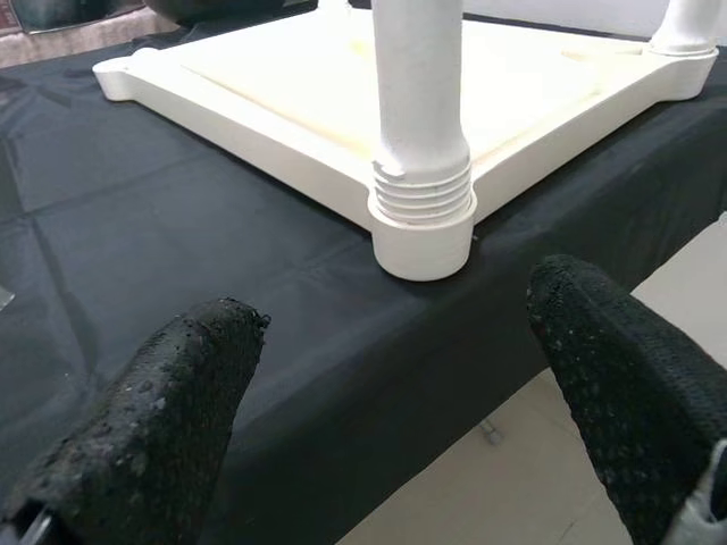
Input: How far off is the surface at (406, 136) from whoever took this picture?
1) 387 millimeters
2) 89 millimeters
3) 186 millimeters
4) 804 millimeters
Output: 3)
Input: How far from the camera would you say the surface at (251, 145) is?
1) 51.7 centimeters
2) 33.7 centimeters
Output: 2)
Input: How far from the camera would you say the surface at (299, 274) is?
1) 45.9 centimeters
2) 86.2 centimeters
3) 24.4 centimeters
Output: 3)
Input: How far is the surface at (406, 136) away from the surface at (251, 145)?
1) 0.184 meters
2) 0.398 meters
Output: 1)
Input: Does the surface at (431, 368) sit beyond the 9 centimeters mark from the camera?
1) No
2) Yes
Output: 2)
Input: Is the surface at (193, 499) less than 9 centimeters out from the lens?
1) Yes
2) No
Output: 1)
